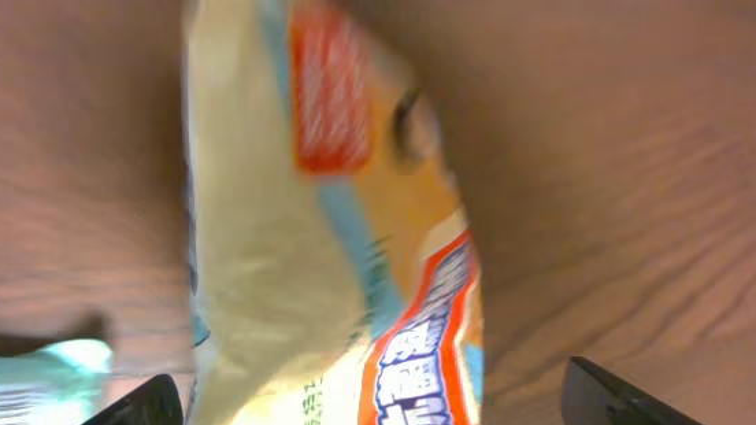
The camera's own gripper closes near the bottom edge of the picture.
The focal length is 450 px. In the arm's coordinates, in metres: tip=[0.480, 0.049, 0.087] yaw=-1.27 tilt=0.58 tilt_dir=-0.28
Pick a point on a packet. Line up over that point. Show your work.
Packet: at (6, 403)
Spot straight below the gripper: (284, 340)
Offset right in the image ~ -0.093 m
Offset up in the image ~ -0.017 m
Image right, in the arm's axes = (cos(yaw), sin(yaw)) = (cos(-1.27), sin(-1.27)) = (0.296, -0.955)
Image up, in the arm's axes = (-sin(yaw), cos(yaw)) = (0.955, 0.296)
Move = offset right * image right + offset up * image up = -0.093 * (0.296, -0.955) + (-0.017) * (0.955, 0.296) = (-0.044, 0.084) m
Goal = tip + move = (0.480, 0.049) + (-0.044, 0.084) = (0.436, 0.133) m
Distance to move = sqrt((-0.044)**2 + 0.084**2) = 0.095 m
Already lined up (within 0.02 m)? 0.095 >= 0.02, so no
